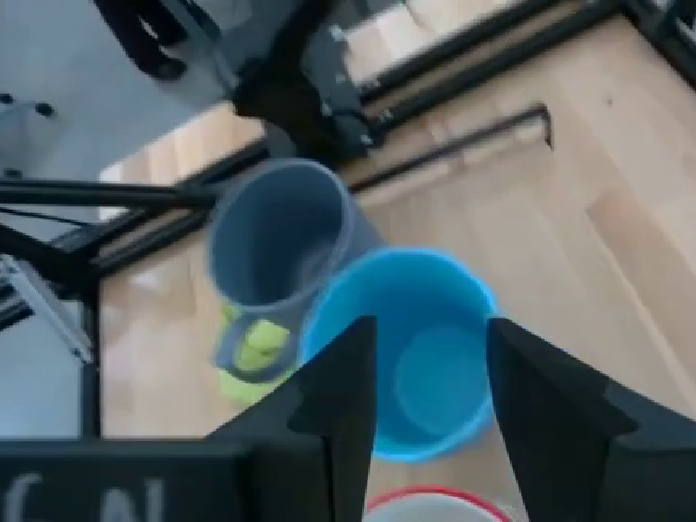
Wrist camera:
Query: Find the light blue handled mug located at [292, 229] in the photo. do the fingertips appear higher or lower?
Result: Lower.
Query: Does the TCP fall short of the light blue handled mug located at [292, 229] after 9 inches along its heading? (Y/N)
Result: N.
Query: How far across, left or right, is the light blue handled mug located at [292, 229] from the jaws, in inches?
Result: left 3
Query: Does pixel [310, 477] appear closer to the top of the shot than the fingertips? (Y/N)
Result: N.
